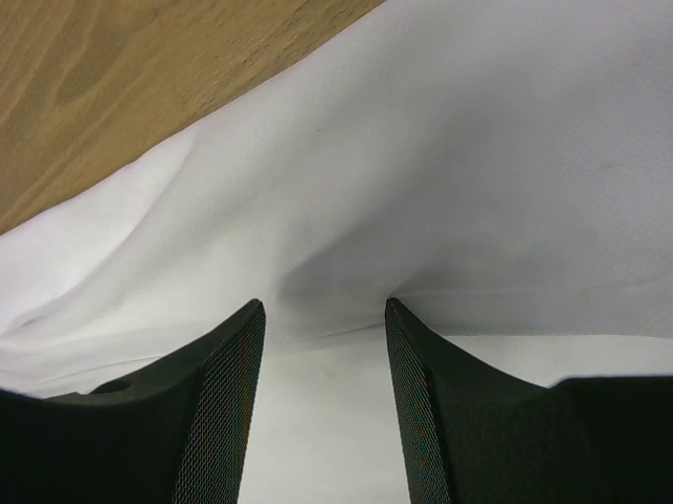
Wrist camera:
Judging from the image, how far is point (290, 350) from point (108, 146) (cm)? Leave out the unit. 10.9
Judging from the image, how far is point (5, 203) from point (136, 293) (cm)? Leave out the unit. 7.5
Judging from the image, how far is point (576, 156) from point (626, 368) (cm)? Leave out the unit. 7.4
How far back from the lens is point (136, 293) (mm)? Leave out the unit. 189
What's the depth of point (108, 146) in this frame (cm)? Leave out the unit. 15.9
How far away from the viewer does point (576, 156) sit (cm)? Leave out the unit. 11.3
